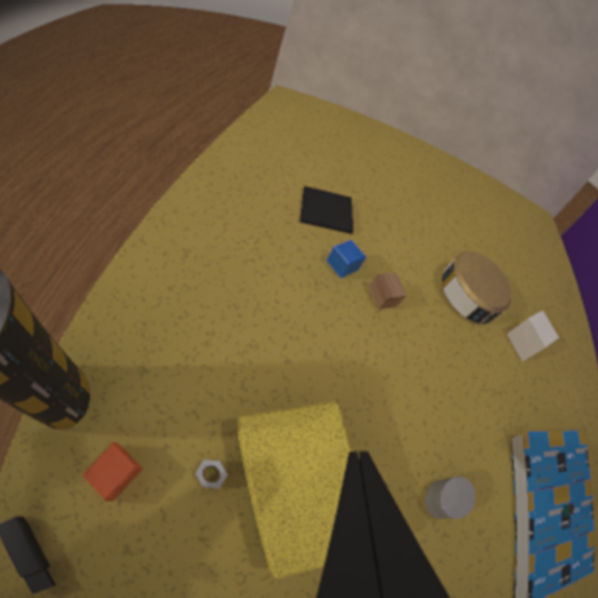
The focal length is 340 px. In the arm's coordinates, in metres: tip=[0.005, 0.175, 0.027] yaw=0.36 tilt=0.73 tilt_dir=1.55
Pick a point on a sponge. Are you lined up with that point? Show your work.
Sponge: pixel (293, 481)
Going straight down, the gripper lands at: (314, 475)
Offset right in the image ≈ -0.014 m
Offset up in the image ≈ -0.004 m
Image right, in the arm's axes = (cos(yaw), sin(yaw)) = (cos(0.36), sin(0.36)) = (0.936, 0.352)
Image up, in the arm's axes = (-sin(yaw), cos(yaw)) = (-0.352, 0.936)
Move = offset right × image right + offset up × image up = -0.014 × (0.936, 0.352) + (-0.004) × (-0.352, 0.936) = (-0.012, -0.009) m
Target = tip + move = (0.005, 0.175) + (-0.012, -0.009) = (-0.007, 0.166) m
Distance to move = √((-0.012)² + (-0.009)²) = 0.015 m
Lined up (within 0.02 m)? 0.015 < 0.02, so yes
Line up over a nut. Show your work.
Nut: pixel (207, 464)
Going straight down, the gripper lands at: (314, 475)
Offset right in the image ≈ -0.070 m
Offset up in the image ≈ 0.005 m
Image right, in the arm's axes = (cos(yaw), sin(yaw)) = (cos(0.36), sin(0.36)) = (0.936, 0.352)
Image up, in the arm's axes = (-sin(yaw), cos(yaw)) = (-0.352, 0.936)
Move = offset right × image right + offset up × image up = -0.070 × (0.936, 0.352) + 0.005 × (-0.352, 0.936) = (-0.067, -0.020) m
Target = tip + move = (0.005, 0.175) + (-0.067, -0.020) = (-0.062, 0.155) m
Distance to move = √((-0.067)² + (-0.020)²) = 0.070 m
Already lined up (within 0.02 m)? 0.070 ≥ 0.02, so no
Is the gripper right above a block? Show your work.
Block: pixel (112, 472)
Going straight down, the gripper lands at: (314, 475)
Offset right in the image ≈ -0.133 m
Offset up in the image ≈ -0.012 m
Image right, in the arm's axes = (cos(yaw), sin(yaw)) = (cos(0.36), sin(0.36)) = (0.936, 0.352)
Image up, in the arm's axes = (-sin(yaw), cos(yaw)) = (-0.352, 0.936)
Move = offset right × image right + offset up × image up = -0.133 × (0.936, 0.352) + (-0.012) × (-0.352, 0.936) = (-0.120, -0.058) m
Target = tip + move = (0.005, 0.175) + (-0.120, -0.058) = (-0.115, 0.117) m
Distance to move = √((-0.120)² + (-0.058)²) = 0.133 m
Lined up (within 0.02 m)? 0.133 ≥ 0.02, so no
